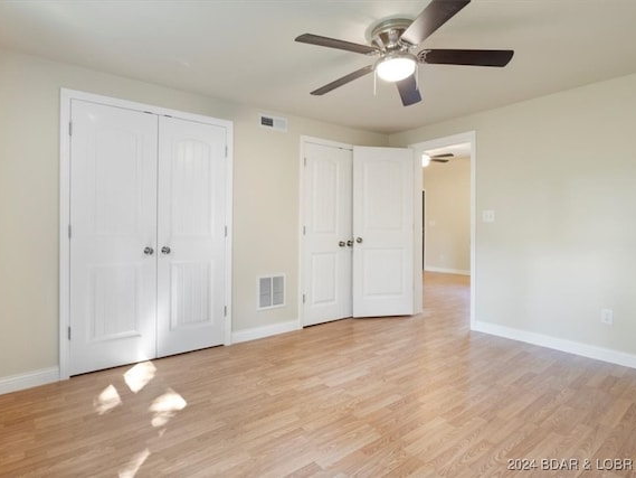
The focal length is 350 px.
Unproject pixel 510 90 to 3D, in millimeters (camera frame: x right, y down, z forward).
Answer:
(1778, -1379, 3291)

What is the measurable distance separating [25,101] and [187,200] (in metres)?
1.34

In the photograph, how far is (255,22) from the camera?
2.14 m

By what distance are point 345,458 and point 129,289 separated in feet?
7.23

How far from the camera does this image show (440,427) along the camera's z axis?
209cm

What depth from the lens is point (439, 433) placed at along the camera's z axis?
2.03m

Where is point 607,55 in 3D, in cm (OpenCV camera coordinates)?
(213, -135, 264)

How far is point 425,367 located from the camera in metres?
2.97

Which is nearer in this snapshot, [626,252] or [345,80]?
[345,80]

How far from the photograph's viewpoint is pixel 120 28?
7.14 ft

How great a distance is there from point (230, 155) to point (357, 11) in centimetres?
189

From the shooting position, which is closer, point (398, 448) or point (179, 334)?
point (398, 448)

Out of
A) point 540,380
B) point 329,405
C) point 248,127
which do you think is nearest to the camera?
point 329,405

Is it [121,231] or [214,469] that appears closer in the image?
[214,469]

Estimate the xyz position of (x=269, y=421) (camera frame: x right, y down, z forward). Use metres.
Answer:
(-0.29, 1.11, 2.13)

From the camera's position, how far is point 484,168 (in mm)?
3983

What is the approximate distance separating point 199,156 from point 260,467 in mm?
2625

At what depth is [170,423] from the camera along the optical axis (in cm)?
209

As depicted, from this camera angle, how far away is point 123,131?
2882 millimetres

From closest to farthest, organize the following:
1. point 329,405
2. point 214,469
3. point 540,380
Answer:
point 214,469 < point 329,405 < point 540,380

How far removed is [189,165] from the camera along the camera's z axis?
128 inches

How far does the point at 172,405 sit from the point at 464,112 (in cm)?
397

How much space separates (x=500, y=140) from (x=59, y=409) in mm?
4527
